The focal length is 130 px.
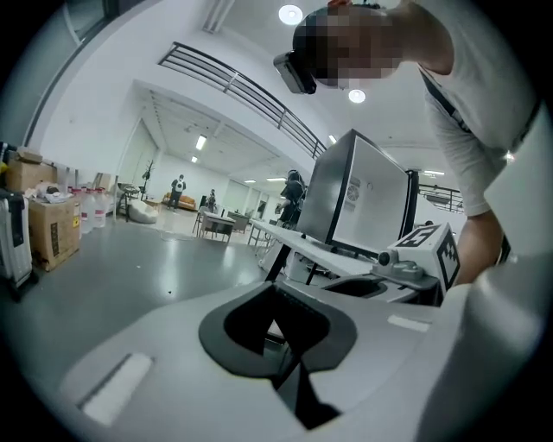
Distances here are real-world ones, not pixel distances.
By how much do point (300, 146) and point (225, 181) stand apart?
4.92 metres

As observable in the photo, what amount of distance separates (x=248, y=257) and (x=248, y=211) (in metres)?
5.49

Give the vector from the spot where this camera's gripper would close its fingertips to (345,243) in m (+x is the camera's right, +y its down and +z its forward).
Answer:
(0.259, 0.041, 0.323)

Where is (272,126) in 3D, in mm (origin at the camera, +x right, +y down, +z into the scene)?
(13, -2183, 2707)

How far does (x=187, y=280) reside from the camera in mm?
1062

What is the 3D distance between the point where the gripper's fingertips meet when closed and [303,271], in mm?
2432

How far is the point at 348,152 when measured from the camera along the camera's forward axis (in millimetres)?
427

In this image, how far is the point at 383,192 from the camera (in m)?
0.62

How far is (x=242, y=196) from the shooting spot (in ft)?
24.80

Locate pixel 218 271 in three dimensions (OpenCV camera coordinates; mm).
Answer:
(-657, 652, 1455)

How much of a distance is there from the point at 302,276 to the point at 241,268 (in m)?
1.03

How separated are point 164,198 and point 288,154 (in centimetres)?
632.4

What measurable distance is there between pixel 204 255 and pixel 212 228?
1.03m

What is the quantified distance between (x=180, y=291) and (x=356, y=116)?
721.3 cm

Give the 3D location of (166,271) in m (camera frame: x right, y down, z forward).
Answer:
(-1.064, 0.539, 1.041)

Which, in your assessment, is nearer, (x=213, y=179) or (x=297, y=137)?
(x=297, y=137)

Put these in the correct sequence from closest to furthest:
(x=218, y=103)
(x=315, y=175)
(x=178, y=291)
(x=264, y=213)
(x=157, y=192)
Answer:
(x=315, y=175), (x=178, y=291), (x=218, y=103), (x=157, y=192), (x=264, y=213)

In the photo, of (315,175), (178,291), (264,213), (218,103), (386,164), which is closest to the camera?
(386,164)

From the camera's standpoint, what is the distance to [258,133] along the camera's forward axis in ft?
8.38

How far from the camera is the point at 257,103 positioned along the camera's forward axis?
253.3 centimetres

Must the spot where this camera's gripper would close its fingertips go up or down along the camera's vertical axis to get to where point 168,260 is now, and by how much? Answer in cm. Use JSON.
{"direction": "down", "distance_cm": 43.8}

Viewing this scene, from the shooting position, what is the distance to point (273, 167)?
179.87 inches

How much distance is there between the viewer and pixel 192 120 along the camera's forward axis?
265.7 centimetres

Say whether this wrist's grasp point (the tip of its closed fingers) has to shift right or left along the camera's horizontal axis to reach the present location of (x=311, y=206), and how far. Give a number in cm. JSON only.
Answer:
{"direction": "right", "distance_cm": 19.5}

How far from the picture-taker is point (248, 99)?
2363 mm

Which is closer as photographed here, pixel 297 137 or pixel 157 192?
pixel 297 137

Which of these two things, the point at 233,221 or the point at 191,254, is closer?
the point at 191,254
